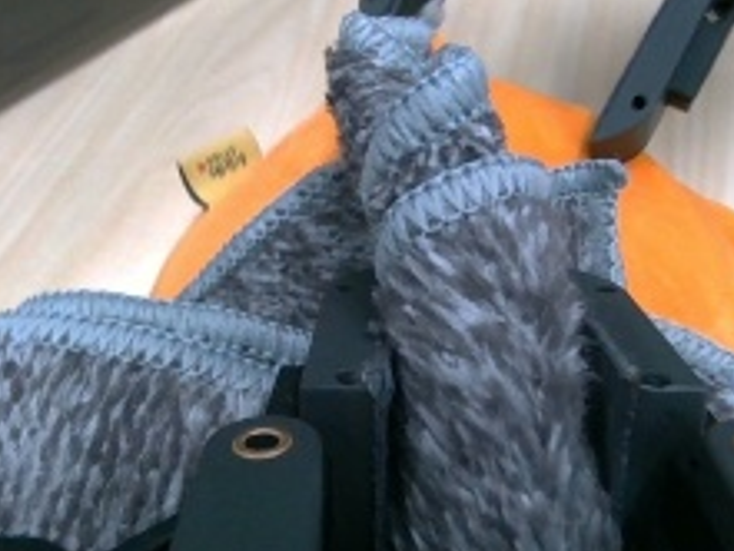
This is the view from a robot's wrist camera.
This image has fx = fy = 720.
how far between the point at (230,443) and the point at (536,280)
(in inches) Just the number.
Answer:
1.5
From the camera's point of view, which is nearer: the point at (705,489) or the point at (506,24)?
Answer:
point at (705,489)
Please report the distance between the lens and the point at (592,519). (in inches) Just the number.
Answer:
2.9
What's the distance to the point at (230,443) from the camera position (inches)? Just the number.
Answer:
2.8
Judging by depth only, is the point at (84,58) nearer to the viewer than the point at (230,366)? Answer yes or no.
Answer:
No
